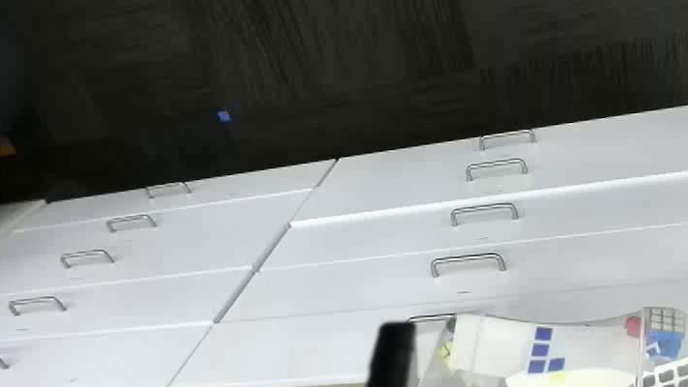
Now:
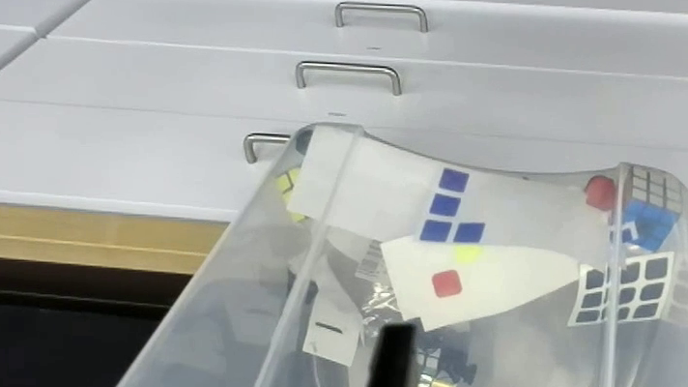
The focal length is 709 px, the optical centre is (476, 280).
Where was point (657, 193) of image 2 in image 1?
[668, 322]
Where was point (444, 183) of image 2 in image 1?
[537, 336]
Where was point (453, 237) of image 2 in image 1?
[547, 368]
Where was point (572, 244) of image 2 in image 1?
[621, 362]
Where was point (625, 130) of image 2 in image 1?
[672, 268]
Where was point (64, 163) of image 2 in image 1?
[291, 356]
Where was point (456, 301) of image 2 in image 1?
out of view
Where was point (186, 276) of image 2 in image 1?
out of view
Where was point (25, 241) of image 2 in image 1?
out of view
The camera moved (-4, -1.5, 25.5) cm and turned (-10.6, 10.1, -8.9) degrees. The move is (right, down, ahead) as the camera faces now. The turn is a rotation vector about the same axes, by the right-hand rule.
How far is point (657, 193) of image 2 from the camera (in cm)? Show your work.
In image 1: (668, 322)
Lens distortion: small
Without the rotation = (668, 322) rotated by (10.6, -10.1, 8.9) degrees = (541, 210)
Shift in x = 541 - 657 = -116 px
Pixels from centre = 541 - 476 = 65 px
Depth = (focal length · move right - pixels from centre · move ahead) / shift = (709 · (-4) - 65 · 25.5) / (-116) = (-2836 - 1657.5) / (-116) = -4493.5 / (-116) = 38.7 cm
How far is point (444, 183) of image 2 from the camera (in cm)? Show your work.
In image 1: (537, 336)
Lens distortion: small
Without the rotation = (537, 336) rotated by (10.6, -10.1, 8.9) degrees = (413, 204)
Shift in x = 413 - 444 = -31 px
Pixels from centre = 413 - 476 = -63 px
Depth = (focal length · move right - pixels from centre · move ahead) / shift = (709 · (-4) - (-63) · 25.5) / (-31) = (-2836 - (-1606.5)) / (-31) = -1229.5 / (-31) = 39.7 cm
